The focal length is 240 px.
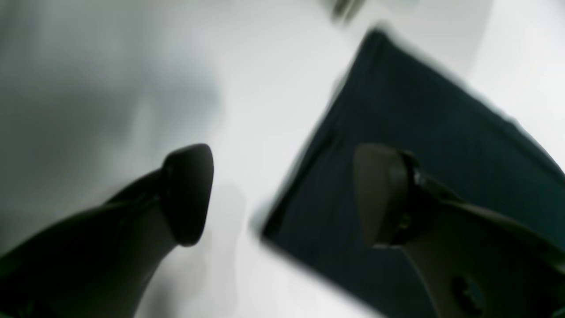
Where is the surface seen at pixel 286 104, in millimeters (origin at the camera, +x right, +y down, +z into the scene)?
(-1, -60, 254)

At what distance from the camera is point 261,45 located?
0.902 feet

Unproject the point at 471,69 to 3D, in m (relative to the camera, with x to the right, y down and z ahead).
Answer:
(0.265, -0.132, 0.342)

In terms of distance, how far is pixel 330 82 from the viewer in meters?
0.28

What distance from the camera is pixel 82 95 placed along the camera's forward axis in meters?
0.21

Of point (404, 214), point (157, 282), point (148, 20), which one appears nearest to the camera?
point (404, 214)

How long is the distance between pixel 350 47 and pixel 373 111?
0.10m

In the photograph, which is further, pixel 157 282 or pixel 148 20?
pixel 148 20

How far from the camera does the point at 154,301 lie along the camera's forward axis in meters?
0.17

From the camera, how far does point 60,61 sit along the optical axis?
0.22 m

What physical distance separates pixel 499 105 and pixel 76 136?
49.1 cm

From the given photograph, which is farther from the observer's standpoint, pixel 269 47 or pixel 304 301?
pixel 269 47

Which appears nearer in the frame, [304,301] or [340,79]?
[304,301]

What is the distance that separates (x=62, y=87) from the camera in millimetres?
209

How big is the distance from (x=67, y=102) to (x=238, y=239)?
190 mm

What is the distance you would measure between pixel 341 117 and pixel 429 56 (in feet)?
0.59

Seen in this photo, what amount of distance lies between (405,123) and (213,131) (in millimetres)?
202

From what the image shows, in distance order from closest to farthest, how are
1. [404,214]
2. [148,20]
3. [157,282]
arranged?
[404,214], [157,282], [148,20]

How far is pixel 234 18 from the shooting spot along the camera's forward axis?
0.28 m

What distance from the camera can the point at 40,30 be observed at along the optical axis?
22.4cm

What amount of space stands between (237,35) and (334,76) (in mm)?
120

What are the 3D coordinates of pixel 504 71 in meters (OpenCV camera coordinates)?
(0.330, -0.136, 0.358)

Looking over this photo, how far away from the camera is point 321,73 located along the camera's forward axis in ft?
0.92
